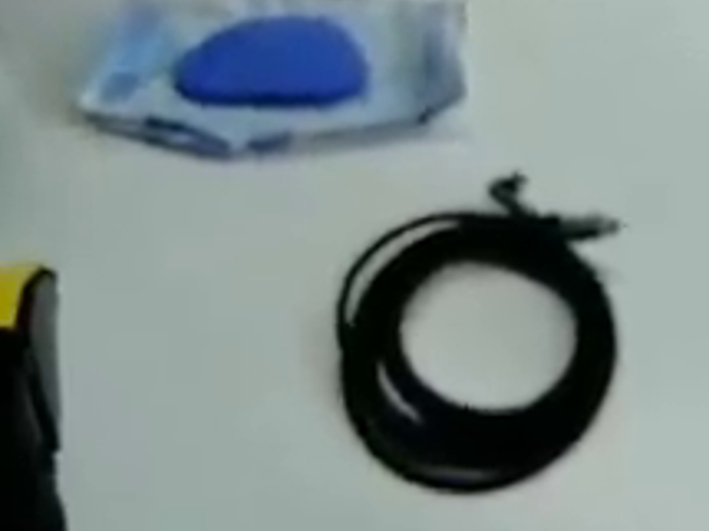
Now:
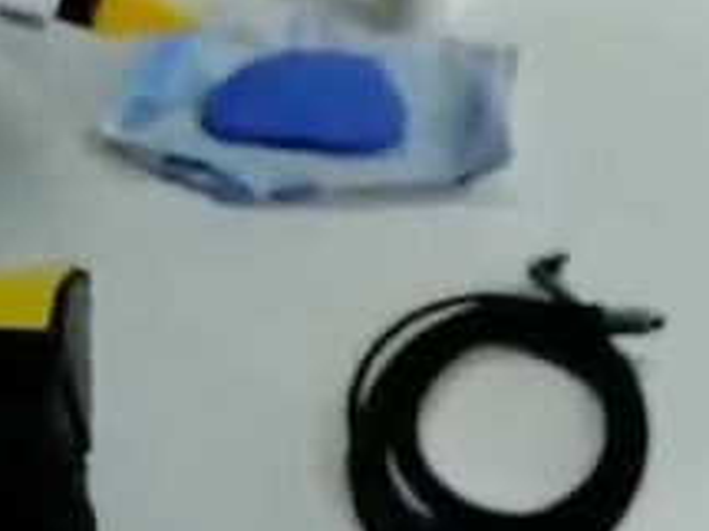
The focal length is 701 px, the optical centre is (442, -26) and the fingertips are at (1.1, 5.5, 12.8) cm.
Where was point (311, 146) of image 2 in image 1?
[281, 100]
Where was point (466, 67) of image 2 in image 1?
[419, 22]
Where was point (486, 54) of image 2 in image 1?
[437, 8]
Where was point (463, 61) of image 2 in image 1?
[416, 17]
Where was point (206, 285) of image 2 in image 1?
[192, 231]
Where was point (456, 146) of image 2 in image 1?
[415, 89]
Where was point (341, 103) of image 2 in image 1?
[306, 60]
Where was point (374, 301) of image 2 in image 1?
[349, 228]
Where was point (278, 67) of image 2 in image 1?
[245, 33]
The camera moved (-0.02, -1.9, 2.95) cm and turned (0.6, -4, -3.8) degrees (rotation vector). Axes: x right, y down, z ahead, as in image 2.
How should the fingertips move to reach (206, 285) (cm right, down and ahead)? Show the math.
Match in image 1: (192, 231)
Lens distortion: too large to triangulate
Estimated depth ≈ 26.2 cm
Right of the camera ≈ -10.0 cm
Down from the camera ≈ 13.1 cm
Offset = (right, down, depth) − fingertips = (-10.0, 13.1, 26.2) − (1.1, 5.5, 12.8) = (-11.1, 7.6, 13.4) cm
Would the fingertips close on that exact spot? no
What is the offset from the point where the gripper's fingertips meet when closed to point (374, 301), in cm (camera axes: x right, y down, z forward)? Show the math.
Match in image 1: (349, 228)
Lens distortion: too large to triangulate
Estimated depth ≈ 25.7 cm
Right of the camera ≈ -2.7 cm
Down from the camera ≈ 13.0 cm
Offset = (right, down, depth) − fingertips = (-2.7, 13.0, 25.7) − (1.1, 5.5, 12.8) = (-3.8, 7.5, 12.9) cm
Would the fingertips close on that exact spot? no
